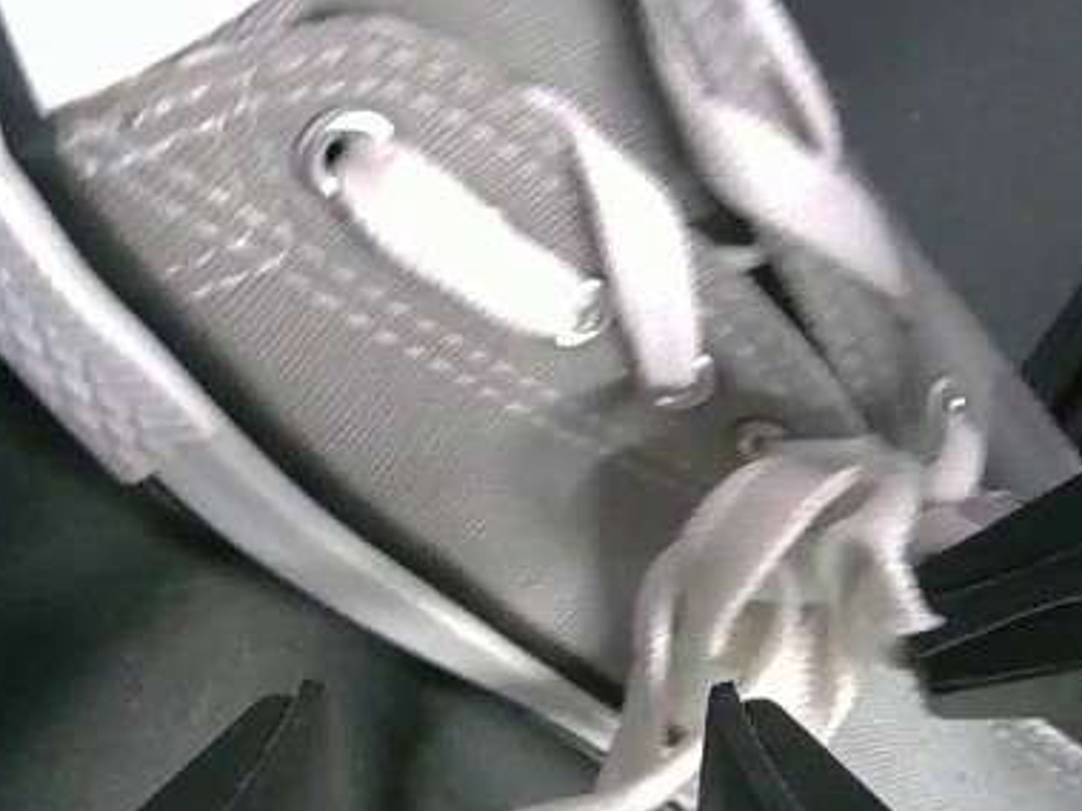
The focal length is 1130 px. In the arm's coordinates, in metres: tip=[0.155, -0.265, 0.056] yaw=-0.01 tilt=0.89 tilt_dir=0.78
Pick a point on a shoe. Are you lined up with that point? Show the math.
Shoe: at (378, 161)
Where the gripper would land, going straight down: (245, 686)
Gap right in the picture ~ -0.011 m (measured parallel to the ground, though from here the point appears right of the landing spot)
Gap up in the picture ~ 0.052 m
Picture right, in the arm's axes = (cos(yaw), sin(yaw)) = (cos(-0.01), sin(-0.01)) = (1.000, -0.010)
Picture up, in the arm's axes = (-sin(yaw), cos(yaw)) = (0.010, 1.000)
Move = gap right * picture right + gap up * picture up = -0.011 * (1.000, -0.010) + 0.052 * (0.010, 1.000) = (-0.010, 0.052) m
New position = tip + move = (0.155, -0.265) + (-0.010, 0.052) = (0.145, -0.213) m
Length of the move = sqrt((-0.010)**2 + 0.052**2) = 0.053 m
Lined up (within 0.02 m)? 0.053 >= 0.02, so no
